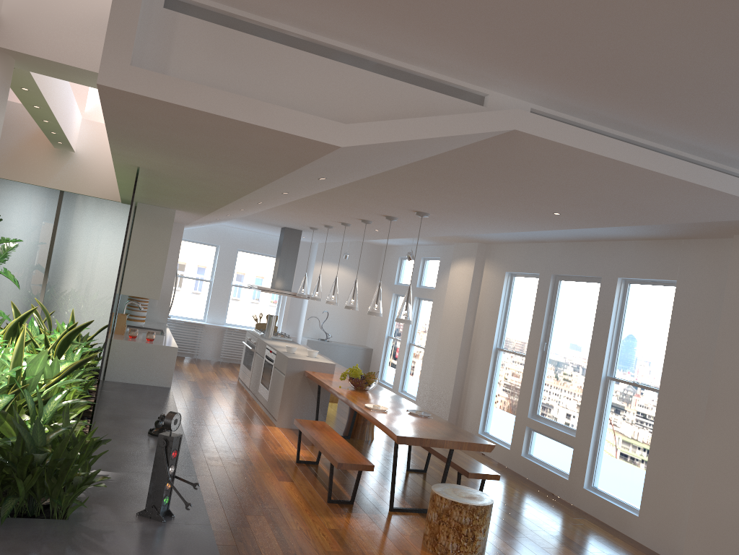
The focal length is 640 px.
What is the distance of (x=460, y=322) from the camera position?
899cm

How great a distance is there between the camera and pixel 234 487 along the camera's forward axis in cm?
520

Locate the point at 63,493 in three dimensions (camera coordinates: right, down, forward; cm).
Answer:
(-148, 105, 310)

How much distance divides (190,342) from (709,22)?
36.0 feet

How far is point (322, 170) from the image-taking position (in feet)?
11.0

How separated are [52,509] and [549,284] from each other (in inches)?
225

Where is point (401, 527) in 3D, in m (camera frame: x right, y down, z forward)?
(0.25, 1.93, 4.95)

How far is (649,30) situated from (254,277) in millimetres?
10885

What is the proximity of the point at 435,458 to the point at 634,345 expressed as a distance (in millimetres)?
2597

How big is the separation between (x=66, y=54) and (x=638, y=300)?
5351mm

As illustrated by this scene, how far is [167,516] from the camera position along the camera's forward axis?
344 cm

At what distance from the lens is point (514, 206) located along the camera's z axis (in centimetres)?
454

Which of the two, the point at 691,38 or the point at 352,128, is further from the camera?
the point at 352,128

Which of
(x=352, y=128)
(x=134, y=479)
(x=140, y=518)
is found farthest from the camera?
(x=134, y=479)

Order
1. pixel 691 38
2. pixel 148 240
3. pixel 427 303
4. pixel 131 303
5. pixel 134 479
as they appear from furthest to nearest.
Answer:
pixel 427 303 → pixel 131 303 → pixel 148 240 → pixel 134 479 → pixel 691 38

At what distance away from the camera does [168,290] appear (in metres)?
9.26

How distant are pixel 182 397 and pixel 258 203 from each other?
3.60 m

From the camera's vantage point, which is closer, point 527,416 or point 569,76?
point 569,76

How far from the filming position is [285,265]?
32.1 feet

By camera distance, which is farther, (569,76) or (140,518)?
(140,518)

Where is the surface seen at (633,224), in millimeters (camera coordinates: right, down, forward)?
(1826, -367, 4429)

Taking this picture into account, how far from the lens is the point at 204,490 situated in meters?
5.01

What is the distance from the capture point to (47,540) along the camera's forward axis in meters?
2.92
